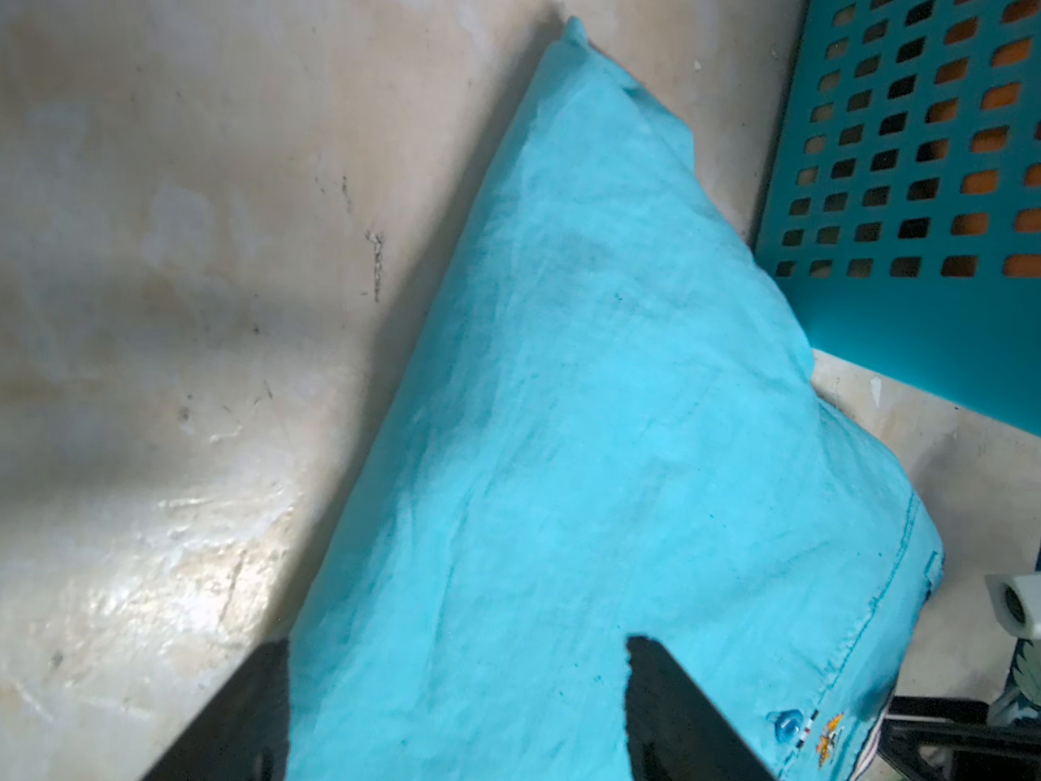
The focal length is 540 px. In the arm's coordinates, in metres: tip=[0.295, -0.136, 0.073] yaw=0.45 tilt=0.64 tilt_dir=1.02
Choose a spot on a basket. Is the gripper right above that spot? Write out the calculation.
Basket: at (1005, 5)
Where the gripper would land: (377, 552)
Offset right in the picture ≈ 0.159 m
Offset up in the picture ≈ 0.130 m
Picture right, in the arm's axes = (cos(yaw), sin(yaw)) = (cos(0.45), sin(0.45)) = (0.900, 0.435)
Picture up, in the arm's axes = (-sin(yaw), cos(yaw)) = (-0.435, 0.900)
Move = offset right · picture right + offset up · picture up = 0.159 · (0.900, 0.435) + 0.130 · (-0.435, 0.900) = (0.087, 0.186) m
Target = tip + move = (0.295, -0.136) + (0.087, 0.186) = (0.382, 0.050) m
Distance to move = √(0.087² + 0.186²) = 0.205 m
Lined up (within 0.02 m)? 0.205 ≥ 0.02, so no
